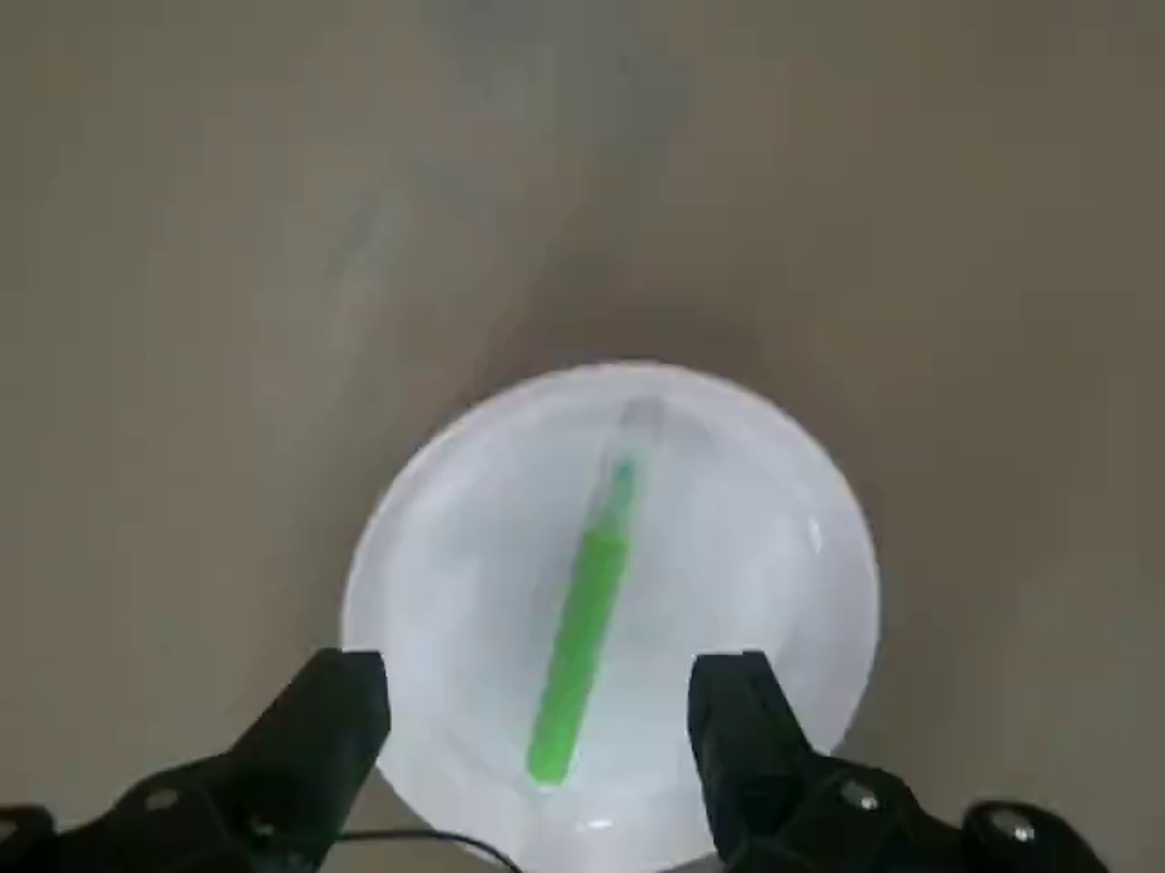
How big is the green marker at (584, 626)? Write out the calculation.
Actual size: about 12.5 cm
Edge pixels: (545, 785), (628, 455)
Size in the image = sqrt((628 - 545)^2 + (785 - 455)^2) = 340 px
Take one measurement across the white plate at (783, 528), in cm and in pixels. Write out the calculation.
Actual size: about 18.7 cm
Edge pixels: (397, 790), (814, 441)
Size in the image = sqrt((814 - 397)^2 + (790 - 441)^2) = 544 px
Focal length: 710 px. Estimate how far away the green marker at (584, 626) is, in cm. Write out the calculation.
Depth = focal length * actual size / size in the image = 710 * 12.5 / 340 = 26.1 cm
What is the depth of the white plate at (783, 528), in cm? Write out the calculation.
Depth = focal length * actual size / size in the image = 710 * 18.7 / 544 = 24.4 cm
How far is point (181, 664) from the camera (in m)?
0.236
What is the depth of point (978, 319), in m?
0.251
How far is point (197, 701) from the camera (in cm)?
23.8
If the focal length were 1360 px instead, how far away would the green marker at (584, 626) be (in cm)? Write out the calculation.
Depth = focal length * actual size / size in the image = 1360 * 12.5 / 340 = 50.0 cm
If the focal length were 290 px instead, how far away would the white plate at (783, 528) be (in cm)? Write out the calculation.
Depth = focal length * actual size / size in the image = 290 * 18.7 / 544 = 10.0 cm
